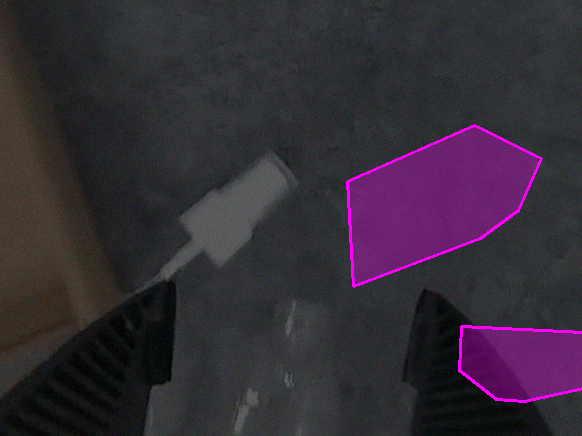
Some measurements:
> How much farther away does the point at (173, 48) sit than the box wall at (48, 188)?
Approximately 6.6 cm
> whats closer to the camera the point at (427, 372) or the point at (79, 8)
The point at (427, 372)
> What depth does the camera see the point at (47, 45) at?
Approximately 24.4 cm
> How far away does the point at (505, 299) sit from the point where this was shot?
Approximately 25.5 cm
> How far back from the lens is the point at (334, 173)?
Approximately 25.1 cm
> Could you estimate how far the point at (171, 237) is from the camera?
Approximately 24.3 cm
